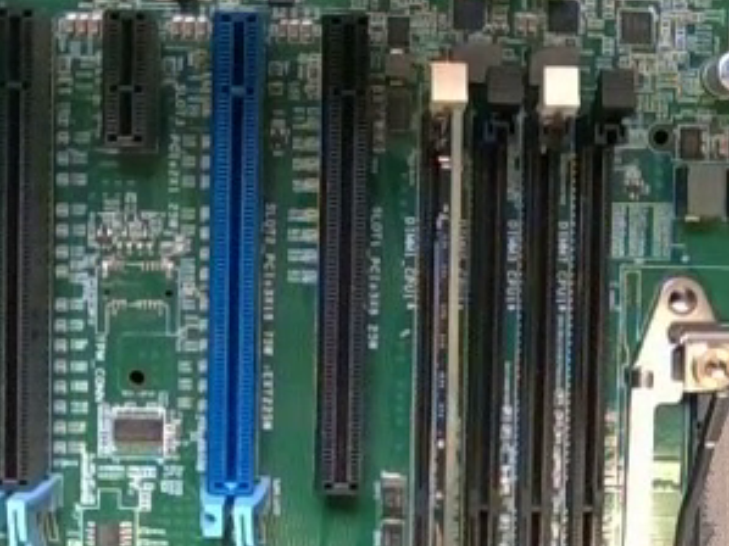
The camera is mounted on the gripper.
please estimate depth for pixel (x=298, y=486)
Use a full sentence.
Answer: In this image, the depth of pixel (x=298, y=486) is roughly 191 millimeters.
please estimate depth for pixel (x=310, y=135)
Use a full sentence.
Answer: In this image, the depth of pixel (x=310, y=135) is roughly 187 millimeters.
please estimate depth for pixel (x=576, y=79)
Use a full sentence.
Answer: In this image, the depth of pixel (x=576, y=79) is roughly 170 millimeters.
please estimate depth for pixel (x=20, y=471)
Use a full sentence.
Answer: In this image, the depth of pixel (x=20, y=471) is roughly 182 millimeters.
please estimate depth for pixel (x=167, y=525)
Use a full sentence.
Answer: In this image, the depth of pixel (x=167, y=525) is roughly 191 millimeters.
